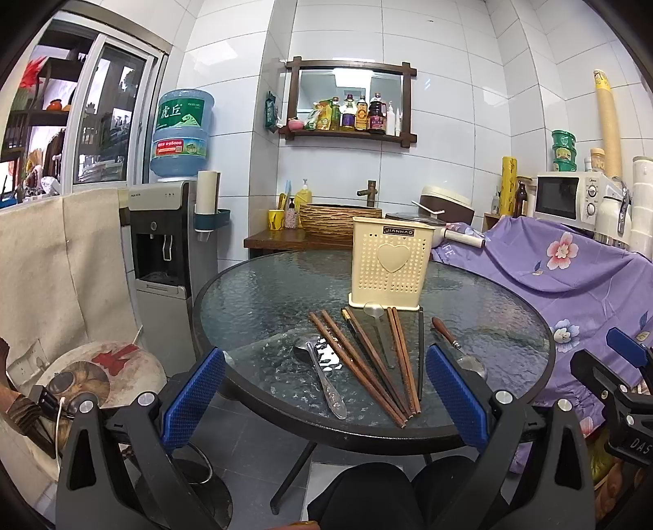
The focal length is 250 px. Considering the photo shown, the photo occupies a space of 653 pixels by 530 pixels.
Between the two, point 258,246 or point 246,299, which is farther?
point 258,246

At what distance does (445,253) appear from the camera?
976 mm

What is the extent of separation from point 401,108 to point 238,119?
2.995 feet

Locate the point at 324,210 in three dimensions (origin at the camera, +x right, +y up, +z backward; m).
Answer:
(-0.005, 0.261, -1.004)

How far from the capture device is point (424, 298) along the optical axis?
0.51 metres

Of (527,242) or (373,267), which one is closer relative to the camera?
(373,267)

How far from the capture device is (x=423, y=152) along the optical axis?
126.1cm

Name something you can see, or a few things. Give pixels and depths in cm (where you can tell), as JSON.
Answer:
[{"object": "small spoon", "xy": [378, 322], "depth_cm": 39.3}, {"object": "cream perforated utensil holder", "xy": [390, 267], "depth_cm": 42.3}, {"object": "round glass table", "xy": [253, 294]}, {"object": "round stool", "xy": [102, 375]}, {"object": "wooden-handled spoon", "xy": [444, 330], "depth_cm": 35.6}, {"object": "water dispenser", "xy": [163, 253]}]

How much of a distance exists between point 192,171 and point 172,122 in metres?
0.24

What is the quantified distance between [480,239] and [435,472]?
86.5 cm

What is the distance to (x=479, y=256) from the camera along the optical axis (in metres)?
0.88

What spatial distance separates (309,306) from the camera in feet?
1.47

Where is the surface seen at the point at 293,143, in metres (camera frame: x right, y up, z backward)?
(-0.192, 0.768, -1.322)

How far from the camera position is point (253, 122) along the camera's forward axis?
3.056ft

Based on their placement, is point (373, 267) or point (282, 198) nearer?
point (373, 267)

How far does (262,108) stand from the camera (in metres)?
0.98

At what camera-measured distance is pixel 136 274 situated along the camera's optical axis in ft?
2.91

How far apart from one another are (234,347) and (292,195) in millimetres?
1232
